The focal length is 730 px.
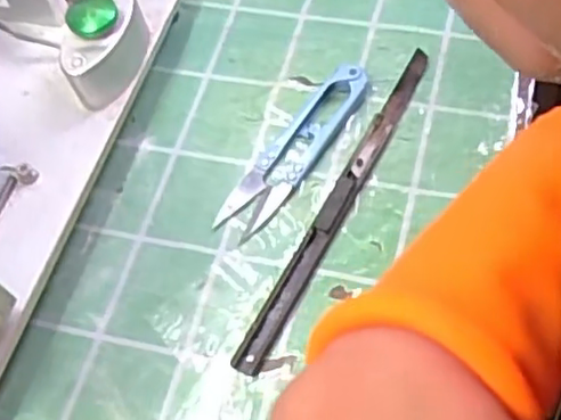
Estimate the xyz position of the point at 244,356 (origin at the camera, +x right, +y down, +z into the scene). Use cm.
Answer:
(-1.4, 6.0, 29.8)

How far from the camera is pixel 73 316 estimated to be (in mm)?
319

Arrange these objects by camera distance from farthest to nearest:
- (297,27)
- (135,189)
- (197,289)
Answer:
(297,27), (135,189), (197,289)

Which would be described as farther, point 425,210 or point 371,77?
point 371,77

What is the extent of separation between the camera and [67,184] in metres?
0.332

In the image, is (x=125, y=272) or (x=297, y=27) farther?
(x=297, y=27)

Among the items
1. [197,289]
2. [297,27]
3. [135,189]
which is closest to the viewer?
[197,289]

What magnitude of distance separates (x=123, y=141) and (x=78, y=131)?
0.084 ft

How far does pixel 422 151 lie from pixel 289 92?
0.076 meters

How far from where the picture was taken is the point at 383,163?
1.102ft

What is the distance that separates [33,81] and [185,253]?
0.117 metres

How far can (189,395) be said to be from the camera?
294 mm

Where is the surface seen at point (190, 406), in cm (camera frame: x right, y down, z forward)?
(-3.5, 7.8, 29.1)

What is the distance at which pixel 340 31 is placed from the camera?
382 mm

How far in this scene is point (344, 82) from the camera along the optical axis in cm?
35.5

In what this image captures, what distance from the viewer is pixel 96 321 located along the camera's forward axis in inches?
12.46

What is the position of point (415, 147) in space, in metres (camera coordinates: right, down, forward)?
(0.063, -0.029, 0.339)

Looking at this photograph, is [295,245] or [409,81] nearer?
[295,245]

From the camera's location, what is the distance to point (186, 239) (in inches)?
13.03

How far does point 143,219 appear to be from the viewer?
34.0cm

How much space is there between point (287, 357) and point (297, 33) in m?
0.178

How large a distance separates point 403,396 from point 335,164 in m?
0.293

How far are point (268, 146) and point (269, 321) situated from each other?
8.9 centimetres
